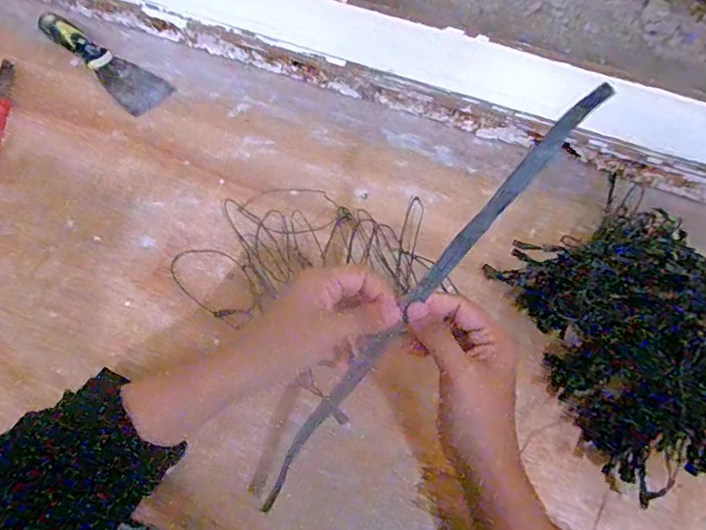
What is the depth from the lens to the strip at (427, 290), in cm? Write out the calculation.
Opposite edges: (607, 82), (265, 500)
True size across the view ≈ 35.0 cm
Apparent size = √((607 − 265)² + (500 − 82)²) = 540 px
Focal length ≈ 500 px
Depth = focal length × true size ÷ apparent size = 500 × 35.0 ÷ 540 = 32.4 cm
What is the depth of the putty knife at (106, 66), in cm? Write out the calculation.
Opposite edges: (36, 23), (163, 101)
True size across the view ≈ 17.0 cm
Apparent size = √((163 − 36)² + (101 − 23)²) = 149 px
Depth = focal length × true size ÷ apparent size = 500 × 17.0 ÷ 149 = 57.0 cm
